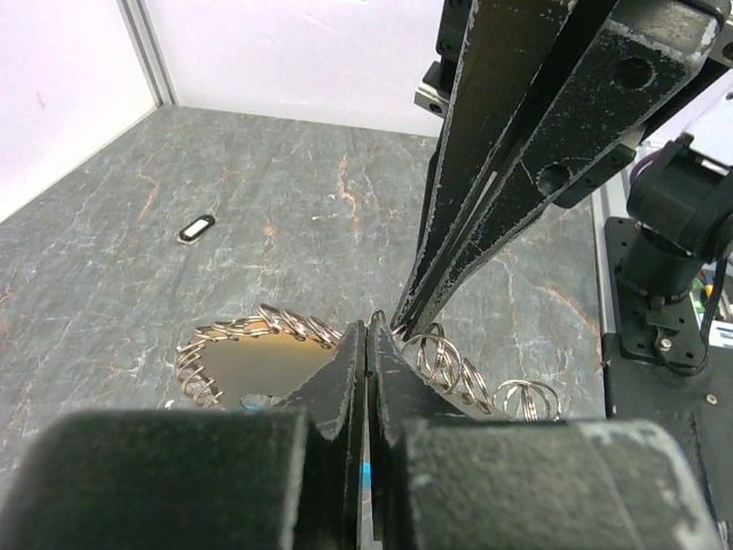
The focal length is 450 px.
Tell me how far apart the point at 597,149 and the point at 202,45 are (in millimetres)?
785

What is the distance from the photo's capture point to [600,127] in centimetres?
10.6

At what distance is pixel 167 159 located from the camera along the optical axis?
0.649 metres

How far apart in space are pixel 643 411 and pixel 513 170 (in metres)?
0.329

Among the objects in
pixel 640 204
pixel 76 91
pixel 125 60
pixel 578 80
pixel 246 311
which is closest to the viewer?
pixel 578 80

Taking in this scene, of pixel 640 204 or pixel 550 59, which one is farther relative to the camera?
pixel 640 204

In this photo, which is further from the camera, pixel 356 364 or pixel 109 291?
pixel 109 291

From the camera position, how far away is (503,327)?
0.427 m

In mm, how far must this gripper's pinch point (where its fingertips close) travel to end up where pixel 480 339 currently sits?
288

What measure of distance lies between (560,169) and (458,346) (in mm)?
308

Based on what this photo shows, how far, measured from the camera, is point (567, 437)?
33mm

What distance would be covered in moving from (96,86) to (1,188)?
0.712 ft

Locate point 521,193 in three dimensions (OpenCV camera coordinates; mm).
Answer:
(42, -24, 127)

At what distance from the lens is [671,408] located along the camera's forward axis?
0.362 metres

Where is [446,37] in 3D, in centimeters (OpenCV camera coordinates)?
(2.2, -7.3, 13.6)

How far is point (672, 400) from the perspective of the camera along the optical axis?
1.203ft

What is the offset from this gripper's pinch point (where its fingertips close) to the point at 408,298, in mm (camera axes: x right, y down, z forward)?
(14, -11, 10)

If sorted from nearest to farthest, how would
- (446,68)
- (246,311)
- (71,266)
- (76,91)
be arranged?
(446,68) → (246,311) → (71,266) → (76,91)

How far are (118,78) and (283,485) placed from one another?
2.846 feet

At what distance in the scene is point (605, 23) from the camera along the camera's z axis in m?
0.089

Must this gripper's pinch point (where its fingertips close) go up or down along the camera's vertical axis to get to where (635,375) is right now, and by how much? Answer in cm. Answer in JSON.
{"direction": "down", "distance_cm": 6.7}

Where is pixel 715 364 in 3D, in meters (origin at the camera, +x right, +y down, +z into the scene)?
(0.299, 0.077, 0.388)

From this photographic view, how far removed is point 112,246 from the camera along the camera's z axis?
517 mm

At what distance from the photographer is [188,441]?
0.032 meters

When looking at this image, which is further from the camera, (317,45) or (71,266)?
(317,45)

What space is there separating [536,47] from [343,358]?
0.085 metres

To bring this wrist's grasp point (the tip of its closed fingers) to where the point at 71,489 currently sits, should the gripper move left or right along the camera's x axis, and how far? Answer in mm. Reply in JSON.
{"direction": "left", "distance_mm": 19}
